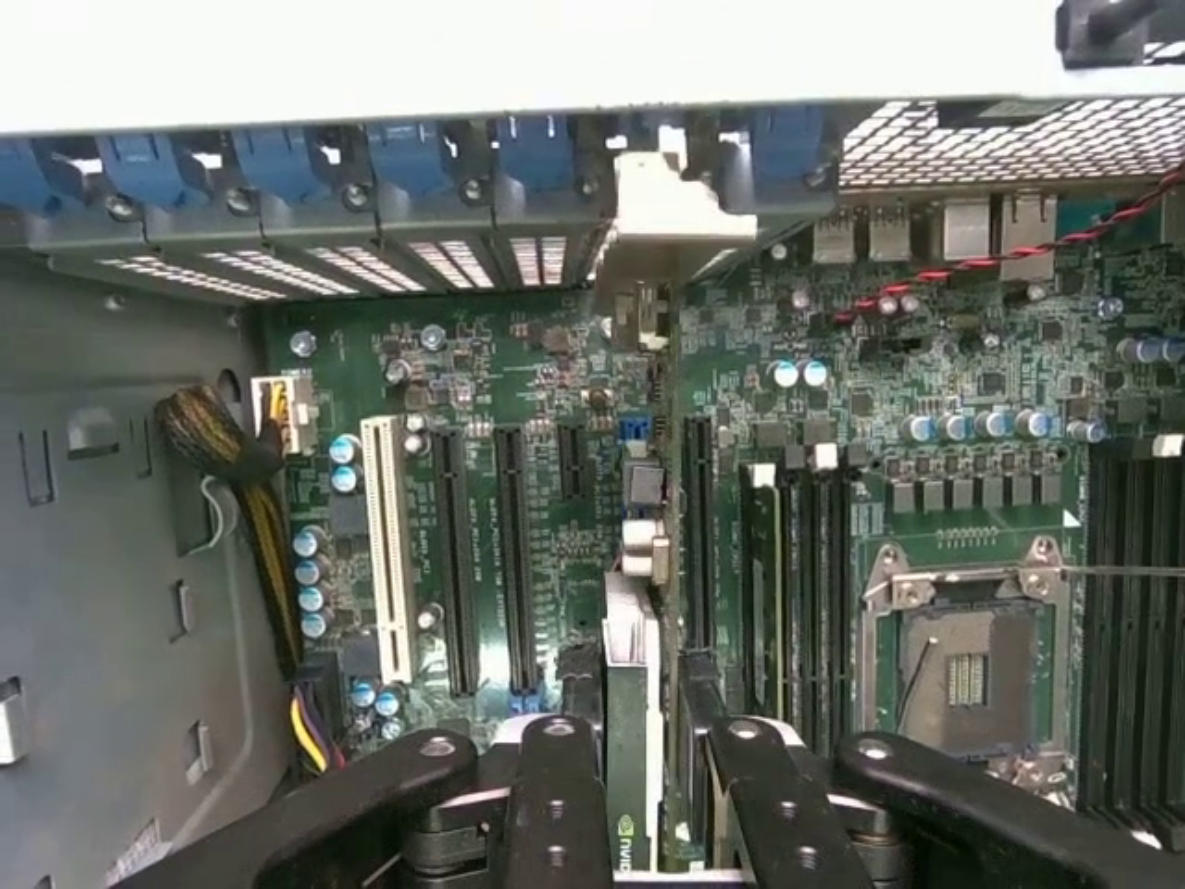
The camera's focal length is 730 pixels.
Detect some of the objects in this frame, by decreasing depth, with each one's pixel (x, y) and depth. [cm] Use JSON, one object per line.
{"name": "green motherboard", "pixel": [882, 510], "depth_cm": 25.0}
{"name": "black pcie slot", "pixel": [698, 521], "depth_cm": 24.4}
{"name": "silver capacitor", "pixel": [995, 425], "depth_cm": 24.1}
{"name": "silver capacitor", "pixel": [1030, 423], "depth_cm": 24.1}
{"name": "black pcie slot", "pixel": [454, 538], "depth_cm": 24.1}
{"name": "silver capacitor", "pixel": [917, 428], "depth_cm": 24.0}
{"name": "silver capacitor", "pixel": [954, 426], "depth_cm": 24.0}
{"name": "black pcie slot", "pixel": [574, 475], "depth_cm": 23.4}
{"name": "black pcie slot", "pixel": [510, 452], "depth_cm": 23.4}
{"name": "white pci slot", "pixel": [380, 436], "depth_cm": 22.6}
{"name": "black yellow cable bundle", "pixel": [195, 421], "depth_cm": 16.9}
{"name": "blue plastic latch", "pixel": [785, 143], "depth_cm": 11.8}
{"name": "blue plastic latch", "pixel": [537, 152], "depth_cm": 11.6}
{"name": "blue plastic latch", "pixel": [287, 163], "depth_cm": 11.4}
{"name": "blue plastic latch", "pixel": [408, 156], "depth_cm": 11.4}
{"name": "blue plastic latch", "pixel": [154, 169], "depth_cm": 11.3}

